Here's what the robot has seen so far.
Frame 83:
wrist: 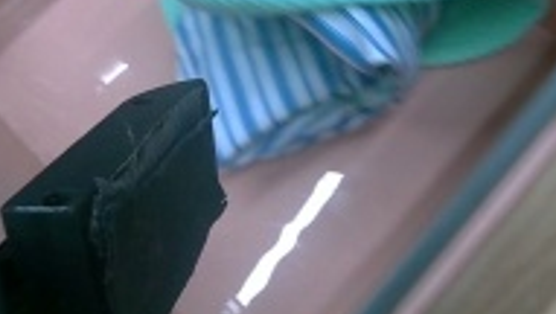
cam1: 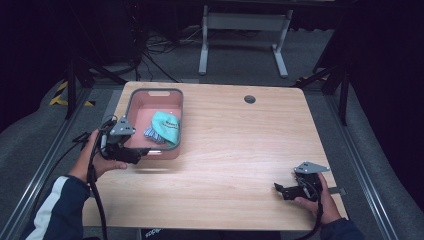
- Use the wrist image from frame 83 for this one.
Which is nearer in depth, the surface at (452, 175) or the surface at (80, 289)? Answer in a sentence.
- Of the surface at (452, 175) and the surface at (80, 289), nearest the camera position is the surface at (80, 289).
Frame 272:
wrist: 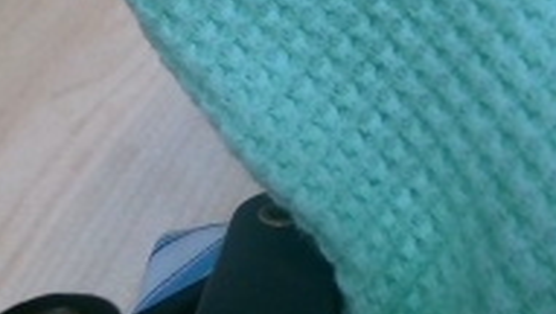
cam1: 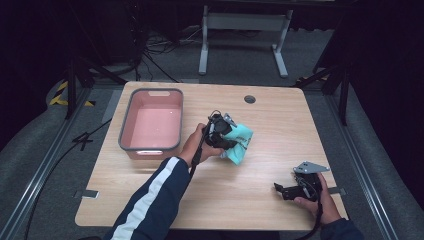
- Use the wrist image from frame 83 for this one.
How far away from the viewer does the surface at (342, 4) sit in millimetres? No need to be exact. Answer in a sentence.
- The photo places the surface at (342, 4) at a depth of 188 millimeters.
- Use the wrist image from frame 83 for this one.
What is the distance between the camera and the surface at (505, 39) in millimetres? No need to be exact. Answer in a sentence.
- The z-distance from the camera to the surface at (505, 39) is 226 millimeters.
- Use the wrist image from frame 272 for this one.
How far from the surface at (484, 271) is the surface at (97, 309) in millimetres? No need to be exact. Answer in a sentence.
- The distance separating the surface at (97, 309) and the surface at (484, 271) is roughly 41 millimeters.
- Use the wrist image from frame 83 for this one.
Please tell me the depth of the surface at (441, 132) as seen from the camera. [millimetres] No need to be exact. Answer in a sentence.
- The camera is separated from the surface at (441, 132) by 236 millimeters.
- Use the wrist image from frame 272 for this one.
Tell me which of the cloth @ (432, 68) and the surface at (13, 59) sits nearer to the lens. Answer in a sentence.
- Between the surface at (13, 59) and the cloth @ (432, 68), the nearer to the camera turns out to be the cloth @ (432, 68).
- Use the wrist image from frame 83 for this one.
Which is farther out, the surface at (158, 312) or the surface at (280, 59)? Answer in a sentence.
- Of the two, the surface at (158, 312) and the surface at (280, 59), the farther is the surface at (280, 59).
